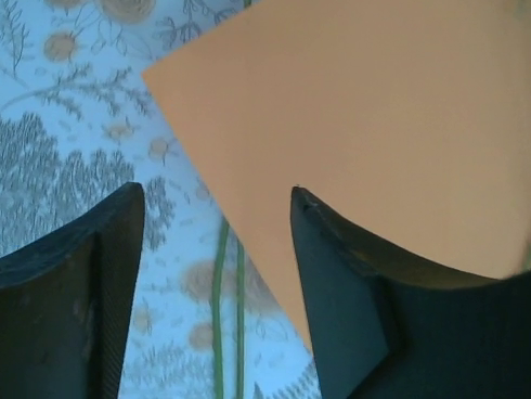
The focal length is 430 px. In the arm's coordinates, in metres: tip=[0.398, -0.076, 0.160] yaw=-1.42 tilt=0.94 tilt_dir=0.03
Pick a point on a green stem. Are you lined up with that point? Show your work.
Green stem: at (215, 304)
Where the gripper would land, going straight down: (184, 178)
Gap right in the image ≈ 0.021 m
Gap up in the image ≈ -0.087 m
Image right, in the arm's axes = (cos(yaw), sin(yaw)) = (cos(-1.42), sin(-1.42)) = (0.150, -0.989)
Image up, in the arm's axes = (-sin(yaw), cos(yaw)) = (0.989, 0.150)
Move = gap right × image right + gap up × image up = 0.021 × (0.150, -0.989) + (-0.087) × (0.989, 0.150) = (-0.083, -0.034) m
Target = tip + move = (0.398, -0.076) + (-0.083, -0.034) = (0.315, -0.110) m
Distance to move = √((-0.083)² + (-0.034)²) = 0.090 m
Lined up (within 0.02 m)? 0.090 ≥ 0.02, so no
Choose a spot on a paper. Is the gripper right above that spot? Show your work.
Paper: at (384, 85)
Where the gripper would land, going straight down: (184, 178)
Gap right in the image ≈ 0.145 m
Gap up in the image ≈ 0.068 m
Image right, in the arm's axes = (cos(yaw), sin(yaw)) = (cos(-1.42), sin(-1.42)) = (0.150, -0.989)
Image up, in the arm's axes = (-sin(yaw), cos(yaw)) = (0.989, 0.150)
Move = gap right × image right + gap up × image up = 0.145 × (0.150, -0.989) + 0.068 × (0.989, 0.150) = (0.089, -0.133) m
Target = tip + move = (0.398, -0.076) + (0.089, -0.133) = (0.487, -0.209) m
Distance to move = √(0.089² + (-0.133)²) = 0.160 m
Lined up (within 0.02 m)? 0.160 ≥ 0.02, so no
